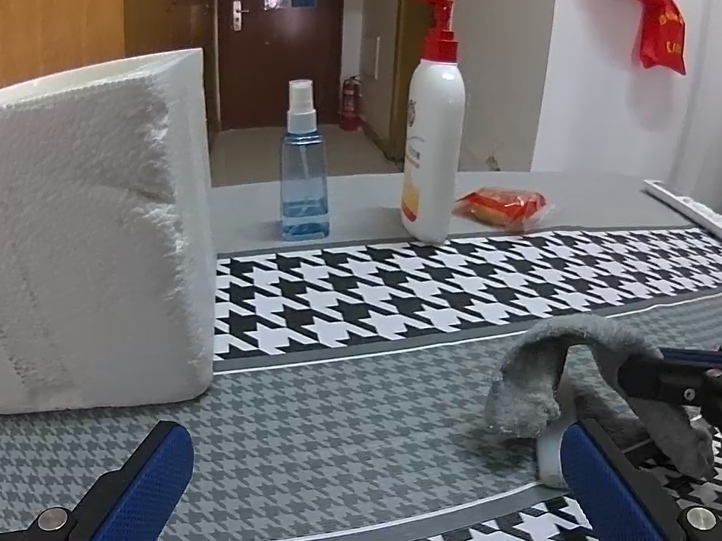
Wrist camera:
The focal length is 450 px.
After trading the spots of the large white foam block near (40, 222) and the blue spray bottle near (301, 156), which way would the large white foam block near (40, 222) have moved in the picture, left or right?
Right.

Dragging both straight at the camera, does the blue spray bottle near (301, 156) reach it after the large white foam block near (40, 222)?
Yes.

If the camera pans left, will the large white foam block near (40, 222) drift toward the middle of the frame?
Yes.

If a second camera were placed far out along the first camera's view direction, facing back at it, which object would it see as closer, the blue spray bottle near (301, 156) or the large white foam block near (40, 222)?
The blue spray bottle.

